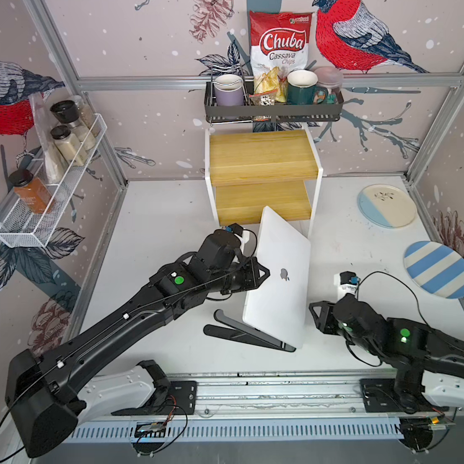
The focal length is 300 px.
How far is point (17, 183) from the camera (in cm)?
65.2
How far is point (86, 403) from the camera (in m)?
0.476
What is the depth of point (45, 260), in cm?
82.9
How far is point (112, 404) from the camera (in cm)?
54.3
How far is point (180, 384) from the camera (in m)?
0.762
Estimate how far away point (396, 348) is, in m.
0.551
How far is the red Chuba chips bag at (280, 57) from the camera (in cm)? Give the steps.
Real size ≈ 16.9 cm
Edges: (250, 57), (309, 57)
Size in pixels = 309 − 250 = 59 px
Depth = focal length × real size ÷ size in pixels = 300 × 16.9 ÷ 59 = 85.9 cm
